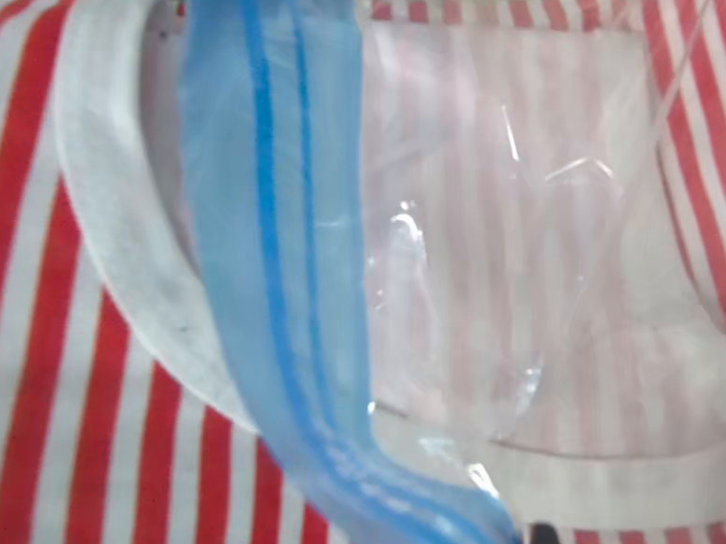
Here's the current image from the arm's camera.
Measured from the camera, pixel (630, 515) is 5.0 inches away.
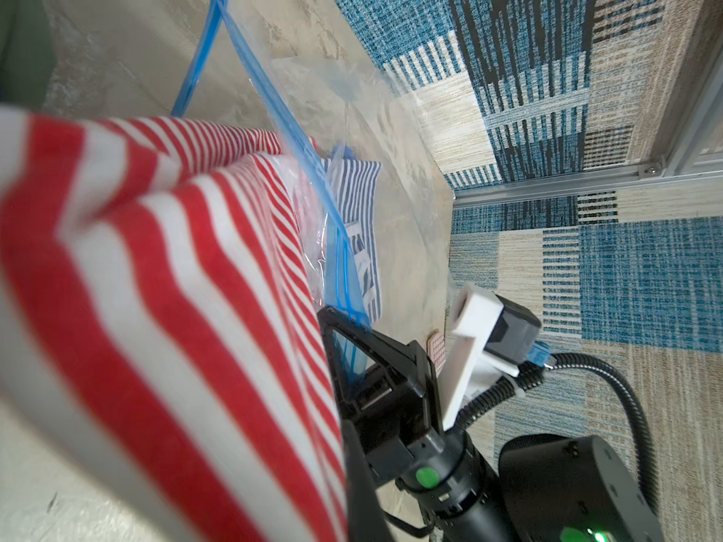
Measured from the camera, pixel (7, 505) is 5.2 inches away.
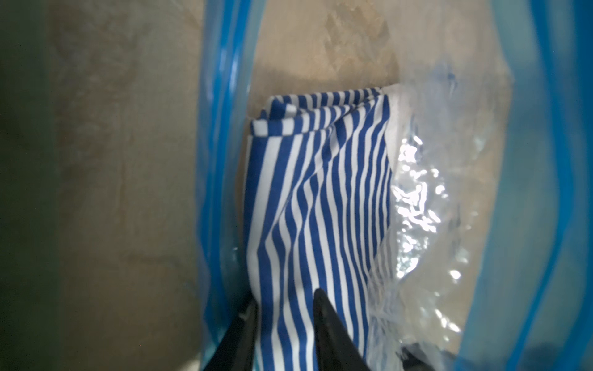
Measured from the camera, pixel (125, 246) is 2.7 inches away.
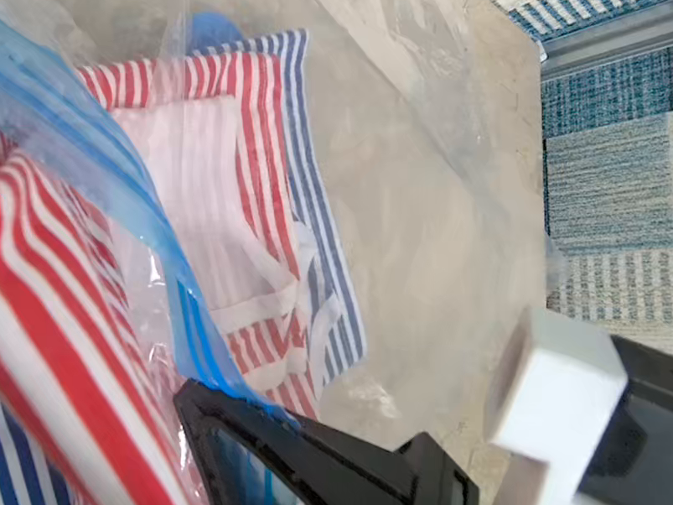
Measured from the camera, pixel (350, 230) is 15.7 inches away.
